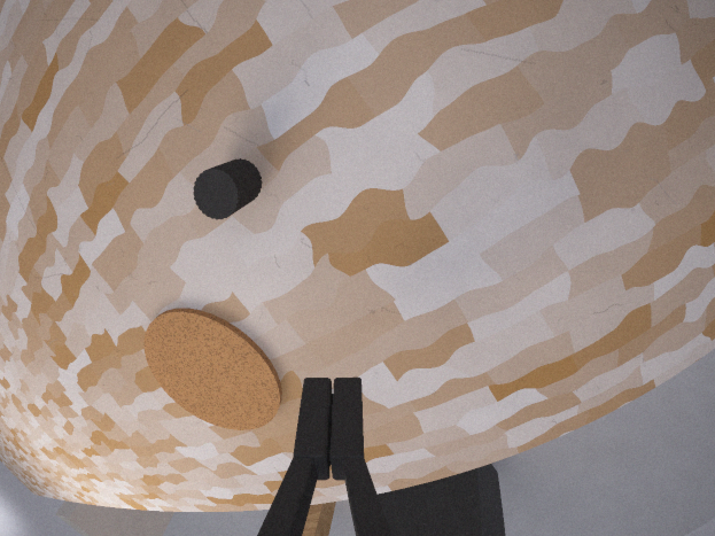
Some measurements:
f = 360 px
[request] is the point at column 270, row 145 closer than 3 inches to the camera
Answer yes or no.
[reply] No.
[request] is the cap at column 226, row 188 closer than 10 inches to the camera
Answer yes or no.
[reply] Yes.
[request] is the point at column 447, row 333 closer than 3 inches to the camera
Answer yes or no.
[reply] No.
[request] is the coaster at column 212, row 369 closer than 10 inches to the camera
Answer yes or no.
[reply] Yes.
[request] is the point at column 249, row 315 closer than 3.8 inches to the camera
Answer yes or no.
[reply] No.
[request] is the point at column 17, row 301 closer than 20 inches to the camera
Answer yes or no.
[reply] Yes.
